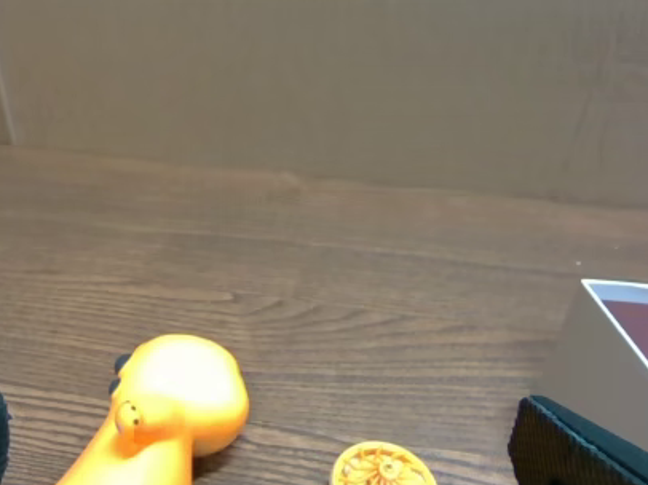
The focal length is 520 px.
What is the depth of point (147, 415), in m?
0.213
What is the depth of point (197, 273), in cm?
43.3
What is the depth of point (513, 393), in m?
0.330
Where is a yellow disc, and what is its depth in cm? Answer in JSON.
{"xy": [380, 481], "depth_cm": 24.6}
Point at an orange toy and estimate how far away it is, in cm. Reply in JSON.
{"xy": [177, 406], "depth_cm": 23.4}
